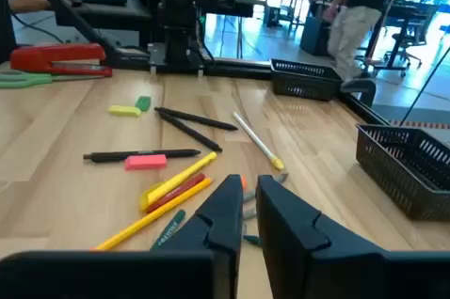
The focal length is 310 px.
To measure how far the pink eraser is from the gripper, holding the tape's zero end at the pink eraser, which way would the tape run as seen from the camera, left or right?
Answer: Right.
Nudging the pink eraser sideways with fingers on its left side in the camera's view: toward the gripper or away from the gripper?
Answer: Toward the gripper.
